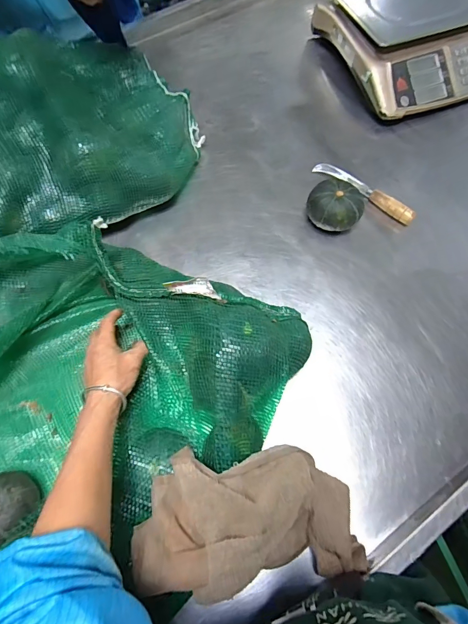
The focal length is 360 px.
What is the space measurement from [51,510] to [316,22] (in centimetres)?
98.6

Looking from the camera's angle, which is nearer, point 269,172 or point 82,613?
point 82,613

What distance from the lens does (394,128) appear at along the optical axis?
0.726 m

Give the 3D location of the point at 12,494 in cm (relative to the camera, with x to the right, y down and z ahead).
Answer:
(-27.1, 22.0, 45.9)

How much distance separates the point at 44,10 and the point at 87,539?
33.90 inches

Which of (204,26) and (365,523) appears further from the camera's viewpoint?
(204,26)

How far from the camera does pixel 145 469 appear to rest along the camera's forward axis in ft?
1.492

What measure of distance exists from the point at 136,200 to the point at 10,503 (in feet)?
1.500

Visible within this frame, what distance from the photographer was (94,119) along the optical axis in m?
0.592

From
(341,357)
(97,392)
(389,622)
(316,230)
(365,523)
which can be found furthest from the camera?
(316,230)

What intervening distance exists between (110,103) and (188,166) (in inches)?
6.83

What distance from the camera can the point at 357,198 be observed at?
0.600m

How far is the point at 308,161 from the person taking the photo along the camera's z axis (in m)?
0.701

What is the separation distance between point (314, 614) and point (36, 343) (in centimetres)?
49.9

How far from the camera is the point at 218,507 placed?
16.32 inches

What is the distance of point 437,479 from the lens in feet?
1.684

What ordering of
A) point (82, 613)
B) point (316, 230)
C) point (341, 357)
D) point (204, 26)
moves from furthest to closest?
point (204, 26) > point (316, 230) > point (341, 357) > point (82, 613)

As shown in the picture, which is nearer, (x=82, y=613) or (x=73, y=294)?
(x=82, y=613)

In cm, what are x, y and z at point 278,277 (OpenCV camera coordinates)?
(7.6, -6.0, 61.8)

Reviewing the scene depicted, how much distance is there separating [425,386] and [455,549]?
23.77 inches

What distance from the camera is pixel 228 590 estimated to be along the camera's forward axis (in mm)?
406

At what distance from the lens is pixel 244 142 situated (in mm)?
723

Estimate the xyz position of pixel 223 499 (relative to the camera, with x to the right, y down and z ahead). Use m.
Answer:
(-0.012, 0.203, 0.417)
